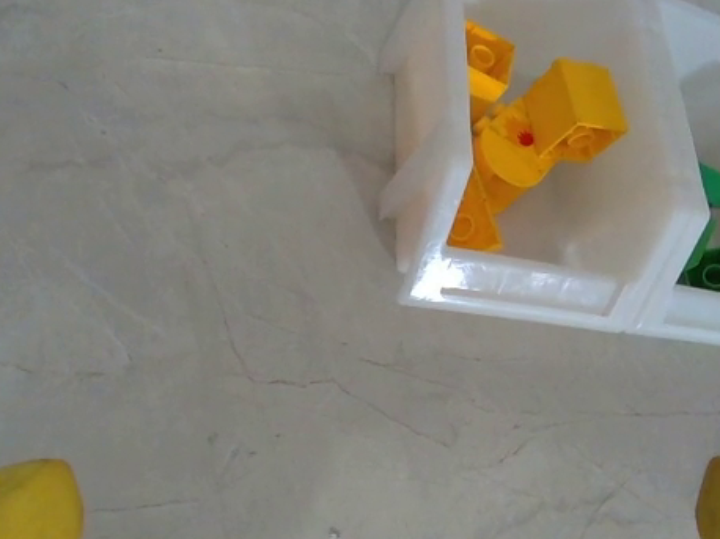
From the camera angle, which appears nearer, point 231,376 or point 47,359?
point 47,359

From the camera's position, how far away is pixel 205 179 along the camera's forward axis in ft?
0.92

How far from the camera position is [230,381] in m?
0.25

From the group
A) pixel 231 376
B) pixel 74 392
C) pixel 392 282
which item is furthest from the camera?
pixel 392 282

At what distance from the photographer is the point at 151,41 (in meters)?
0.30

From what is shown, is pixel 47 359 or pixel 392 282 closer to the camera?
pixel 47 359

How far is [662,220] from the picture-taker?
27.1 centimetres

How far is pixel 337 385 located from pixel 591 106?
17.8cm

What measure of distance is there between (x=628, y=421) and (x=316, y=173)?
20.3 centimetres

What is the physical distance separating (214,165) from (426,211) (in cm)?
10.3

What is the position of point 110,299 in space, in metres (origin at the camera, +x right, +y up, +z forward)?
(-0.098, -0.012, 0.247)

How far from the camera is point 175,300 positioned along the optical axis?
0.839ft

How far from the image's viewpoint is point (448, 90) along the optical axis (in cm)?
24.6

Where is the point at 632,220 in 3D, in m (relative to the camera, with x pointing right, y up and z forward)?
(0.130, 0.023, 0.289)

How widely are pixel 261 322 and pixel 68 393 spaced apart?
0.255 ft

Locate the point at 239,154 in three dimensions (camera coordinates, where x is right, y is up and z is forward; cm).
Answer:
(-5.6, 5.4, 29.1)

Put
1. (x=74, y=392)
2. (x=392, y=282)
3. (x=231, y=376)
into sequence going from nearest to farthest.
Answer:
(x=74, y=392)
(x=231, y=376)
(x=392, y=282)

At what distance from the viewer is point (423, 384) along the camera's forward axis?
0.28 metres

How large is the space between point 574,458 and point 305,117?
21.4 centimetres

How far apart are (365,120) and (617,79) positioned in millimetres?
132

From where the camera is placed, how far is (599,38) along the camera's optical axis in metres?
0.33

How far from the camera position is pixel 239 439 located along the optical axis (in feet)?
0.80

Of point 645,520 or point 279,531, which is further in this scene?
point 645,520
